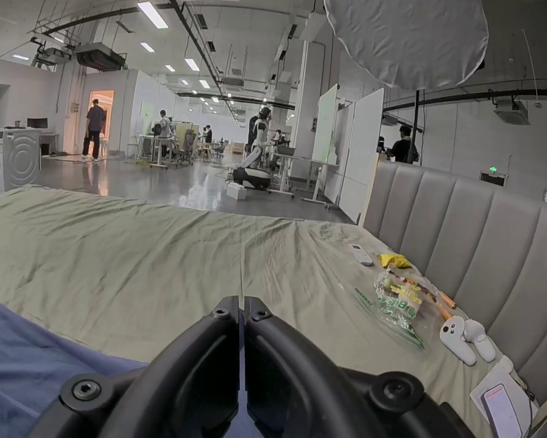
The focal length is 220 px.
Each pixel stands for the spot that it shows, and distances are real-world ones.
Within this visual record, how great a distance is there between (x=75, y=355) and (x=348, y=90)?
287.70 inches

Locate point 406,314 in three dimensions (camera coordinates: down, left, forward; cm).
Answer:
(21.2, -30.1, 41.4)

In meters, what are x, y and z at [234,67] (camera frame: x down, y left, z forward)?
(-5.437, 1.236, 6.639)

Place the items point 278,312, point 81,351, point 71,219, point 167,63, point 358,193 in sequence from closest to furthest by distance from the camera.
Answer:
point 81,351 → point 278,312 → point 71,219 → point 358,193 → point 167,63

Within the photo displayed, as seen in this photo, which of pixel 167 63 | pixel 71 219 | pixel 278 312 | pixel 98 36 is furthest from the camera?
pixel 167 63

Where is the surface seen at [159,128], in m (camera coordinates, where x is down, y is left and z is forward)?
(-2.512, 3.119, 5.214)

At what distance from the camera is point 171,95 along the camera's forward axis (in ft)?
20.254

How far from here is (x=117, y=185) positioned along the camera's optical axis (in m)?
2.955

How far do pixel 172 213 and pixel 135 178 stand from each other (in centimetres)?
351.5

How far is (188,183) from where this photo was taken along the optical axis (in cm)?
377.3

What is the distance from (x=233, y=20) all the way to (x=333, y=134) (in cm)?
493.1

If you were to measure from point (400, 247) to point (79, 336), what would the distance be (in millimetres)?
980

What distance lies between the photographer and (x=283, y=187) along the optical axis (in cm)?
417.3

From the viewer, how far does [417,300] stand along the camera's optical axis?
1.409 ft

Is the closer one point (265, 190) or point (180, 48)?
point (265, 190)

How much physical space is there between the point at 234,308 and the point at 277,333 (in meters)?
0.026

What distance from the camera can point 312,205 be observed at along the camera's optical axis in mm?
3672

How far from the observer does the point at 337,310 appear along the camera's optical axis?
460mm

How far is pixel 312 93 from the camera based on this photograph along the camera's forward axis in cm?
532.8

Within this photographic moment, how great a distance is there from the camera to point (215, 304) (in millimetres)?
411

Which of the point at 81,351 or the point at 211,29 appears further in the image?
the point at 211,29

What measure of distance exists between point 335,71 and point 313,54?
782 mm
